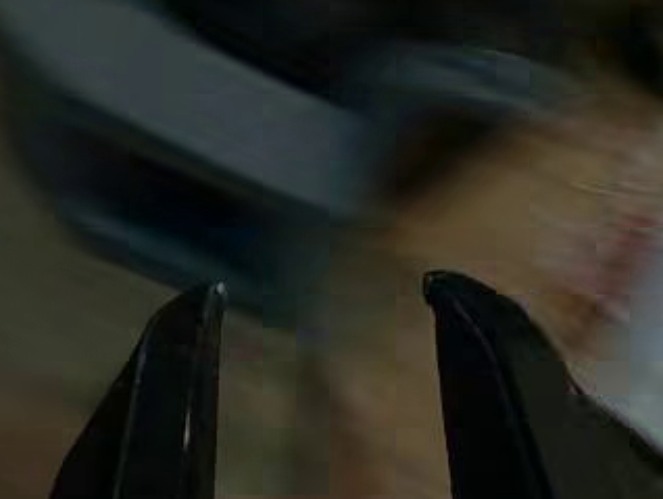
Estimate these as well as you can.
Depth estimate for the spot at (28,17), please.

Approx. 17.0 centimetres.

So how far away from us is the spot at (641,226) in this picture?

Approx. 21.2 centimetres.

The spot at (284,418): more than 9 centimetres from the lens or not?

Yep.

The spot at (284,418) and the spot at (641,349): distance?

Approx. 7.2 centimetres.

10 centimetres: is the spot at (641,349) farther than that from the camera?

Yep.

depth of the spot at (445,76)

Approx. 15.9 centimetres.

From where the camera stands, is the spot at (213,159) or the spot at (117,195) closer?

The spot at (213,159).

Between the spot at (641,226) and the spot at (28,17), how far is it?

Approx. 14.9 centimetres.

